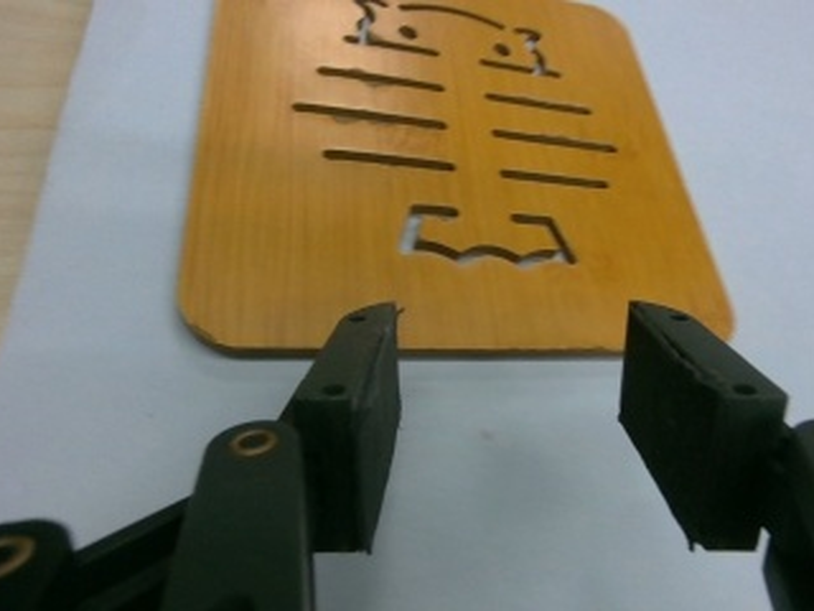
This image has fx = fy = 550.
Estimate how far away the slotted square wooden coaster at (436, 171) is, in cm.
15.9
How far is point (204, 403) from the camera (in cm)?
10.8
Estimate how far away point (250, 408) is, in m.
0.110
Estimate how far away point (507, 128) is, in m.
0.163
